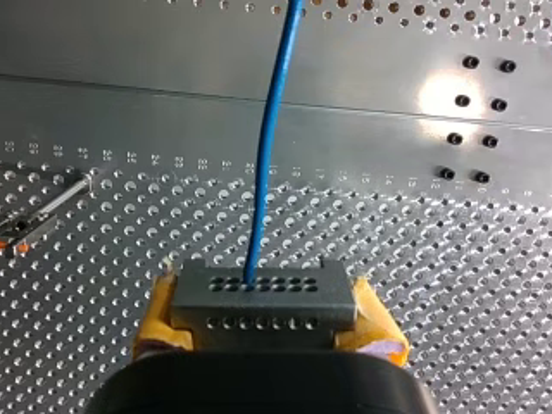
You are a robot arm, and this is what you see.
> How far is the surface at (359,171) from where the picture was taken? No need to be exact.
446 millimeters.
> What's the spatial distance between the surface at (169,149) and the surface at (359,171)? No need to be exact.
161 millimeters.
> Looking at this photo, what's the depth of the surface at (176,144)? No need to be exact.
432 millimeters.
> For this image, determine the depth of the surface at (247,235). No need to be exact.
458 millimeters.
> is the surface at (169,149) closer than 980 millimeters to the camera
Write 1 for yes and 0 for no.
1
